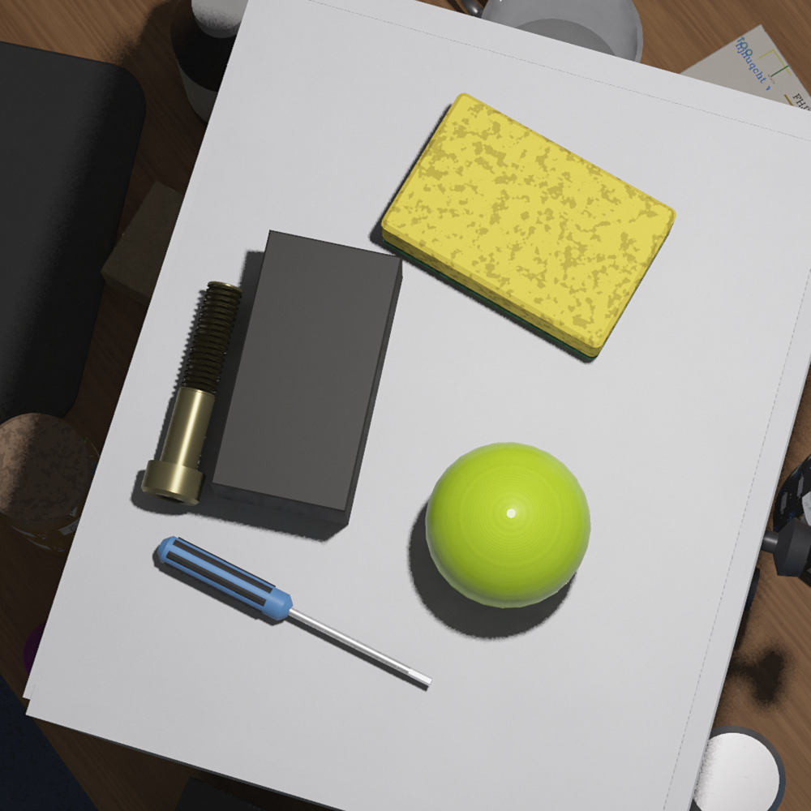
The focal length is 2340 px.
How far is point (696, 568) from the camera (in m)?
0.973
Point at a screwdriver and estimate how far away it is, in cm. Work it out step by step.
Pixel: (257, 594)
Edges: (159, 545), (431, 682)
Apparent size = √((431 − 159)² + (682 − 545)²) = 305 px
True size ≈ 12.5 cm
Distance = focal length × true size ÷ apparent size = 2340 × 12.5 ÷ 305 = 95.9 cm
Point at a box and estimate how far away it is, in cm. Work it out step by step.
Pixel: (307, 377)
Edges: (278, 509), (337, 243)
Apparent size = √((337 − 278)² + (509 − 243)²) = 272 px
True size ≈ 11.2 cm
Distance = focal length × true size ÷ apparent size = 2340 × 11.2 ÷ 272 = 96.4 cm
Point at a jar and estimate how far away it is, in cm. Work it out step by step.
Pixel: (45, 478)
Edges: (20, 533), (58, 417)
Apparent size = √((58 − 20)² + (533 − 417)²) = 122 px
True size ≈ 6.4 cm
Distance = focal length × true size ÷ apparent size = 2340 × 6.4 ÷ 122 = 122.8 cm
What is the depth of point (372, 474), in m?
0.981
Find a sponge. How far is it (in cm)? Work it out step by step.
Pixel: (527, 225)
Edges: (416, 162), (636, 287)
Apparent size = √((636 − 416)² + (287 − 162)²) = 253 px
True size ≈ 10.5 cm
Distance = focal length × true size ÷ apparent size = 2340 × 10.5 ÷ 253 = 97.1 cm
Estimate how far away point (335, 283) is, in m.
0.956
